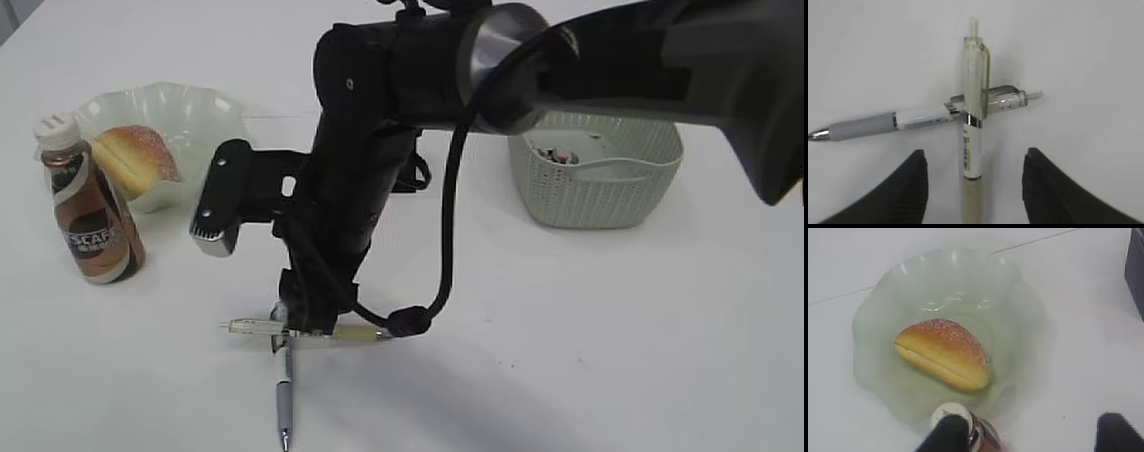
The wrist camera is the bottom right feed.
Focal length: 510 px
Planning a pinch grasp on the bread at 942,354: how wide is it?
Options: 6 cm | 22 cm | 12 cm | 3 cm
6 cm
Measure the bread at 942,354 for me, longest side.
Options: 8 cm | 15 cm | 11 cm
11 cm
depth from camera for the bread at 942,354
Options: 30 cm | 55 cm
55 cm
